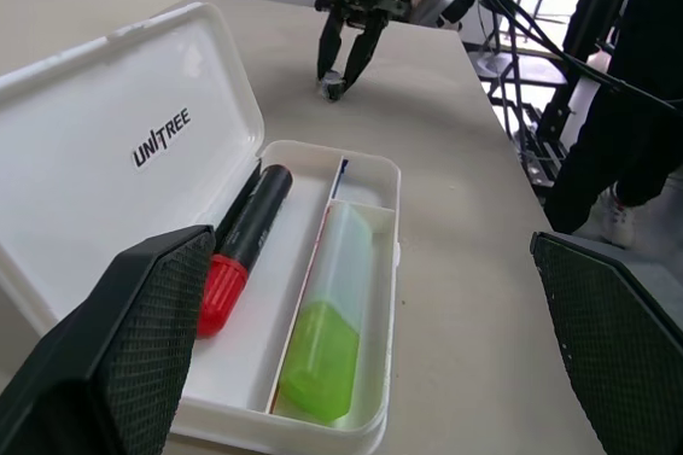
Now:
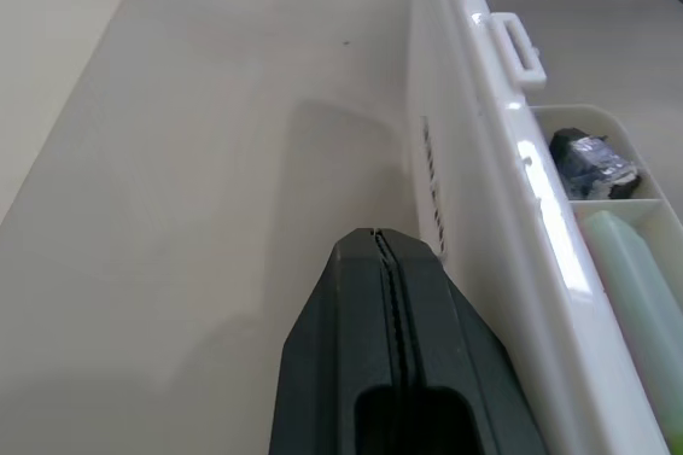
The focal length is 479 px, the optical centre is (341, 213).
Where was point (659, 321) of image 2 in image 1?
[359, 274]
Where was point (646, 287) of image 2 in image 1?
[363, 256]
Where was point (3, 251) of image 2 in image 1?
out of view
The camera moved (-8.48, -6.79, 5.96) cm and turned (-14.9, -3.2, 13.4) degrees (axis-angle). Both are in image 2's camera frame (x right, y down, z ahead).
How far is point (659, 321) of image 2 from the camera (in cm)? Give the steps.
Same point in image 1: (359, 274)
Lens distortion: small
Corrected for the turn = (359, 274) rotated by (14.9, 3.2, -13.4) degrees = (385, 141)
Shift in x = 385 - 659 = -274 px
Pixels from centre = 385 - 341 = 44 px
Depth = (focal length × move right - pixels from centre × move ahead) / shift = (479 × (-8.48) - 44 × 5.96) / (-274) = (-4061.92 - 262.24) / (-274) = -4324.16 / (-274) = 15.8 cm
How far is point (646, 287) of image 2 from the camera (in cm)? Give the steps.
Same point in image 1: (363, 256)
Lens distortion: small
Corrected for the turn = (363, 256) rotated by (14.9, 3.2, -13.4) degrees = (385, 122)
Shift in x = 385 - 646 = -261 px
Pixels from centre = 385 - 341 = 44 px
Depth = (focal length × move right - pixels from centre × move ahead) / shift = (479 × (-8.48) - 44 × 5.96) / (-261) = (-4061.92 - 262.24) / (-261) = -4324.16 / (-261) = 16.6 cm
